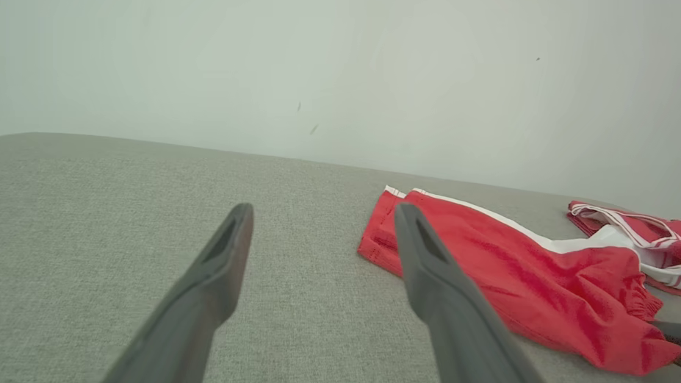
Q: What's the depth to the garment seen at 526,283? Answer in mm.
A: 319 millimeters.
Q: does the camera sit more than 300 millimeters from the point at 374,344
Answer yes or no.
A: No.
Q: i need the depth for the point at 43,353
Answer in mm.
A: 185 millimeters.
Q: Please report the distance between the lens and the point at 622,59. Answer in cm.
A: 67.2 centimeters.
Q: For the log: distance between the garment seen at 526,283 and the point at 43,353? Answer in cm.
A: 36.3 centimeters.
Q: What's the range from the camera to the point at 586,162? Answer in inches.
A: 30.4 inches.
